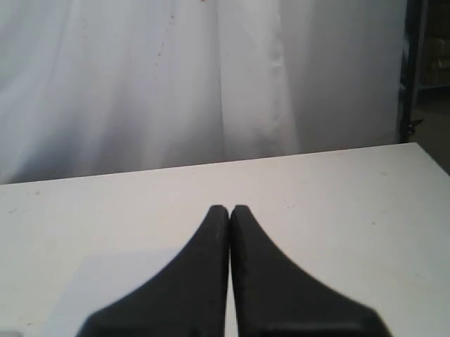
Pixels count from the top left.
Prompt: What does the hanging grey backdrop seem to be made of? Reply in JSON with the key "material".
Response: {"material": "fabric or thin plastic sheeting"}

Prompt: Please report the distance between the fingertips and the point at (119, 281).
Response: 395 mm

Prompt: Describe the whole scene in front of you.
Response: I see a pale, mostly bare tabletop, with a light grey curtain or sheet hanging behind it. A dark gripper with two fingers meeting in a point reaches in from the bottom of the view. At the right edge, past the curtain, there is a dark upright post and a dim background.

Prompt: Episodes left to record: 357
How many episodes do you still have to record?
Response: 357 episodes

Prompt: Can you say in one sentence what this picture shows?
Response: It shows my dark gripper over a nearly empty pale table, with a grey hanging sheet behind it.

